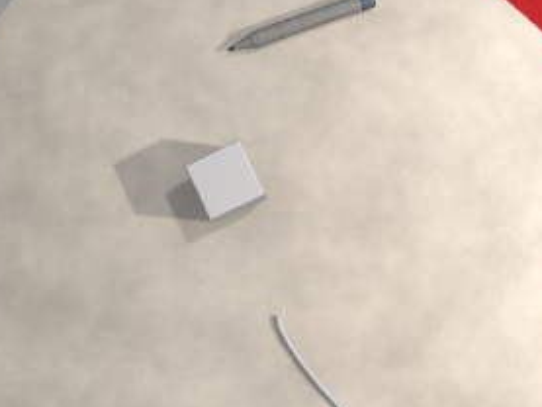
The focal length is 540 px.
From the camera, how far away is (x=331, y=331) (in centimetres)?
41.9

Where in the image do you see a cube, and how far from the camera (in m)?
[225, 182], 0.387 m

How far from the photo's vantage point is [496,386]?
0.408 meters

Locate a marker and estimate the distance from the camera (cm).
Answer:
[306,22], 42.6 cm

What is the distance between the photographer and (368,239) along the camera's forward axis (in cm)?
42.3

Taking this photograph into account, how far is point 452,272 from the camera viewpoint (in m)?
0.418

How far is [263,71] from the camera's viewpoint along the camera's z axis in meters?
0.438

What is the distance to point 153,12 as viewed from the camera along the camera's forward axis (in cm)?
44.7

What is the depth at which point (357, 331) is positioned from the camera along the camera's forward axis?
41.8cm

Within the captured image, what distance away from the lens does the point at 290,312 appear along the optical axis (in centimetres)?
42.1

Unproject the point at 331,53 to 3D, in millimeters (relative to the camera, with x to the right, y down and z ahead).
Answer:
(53, -124, 437)
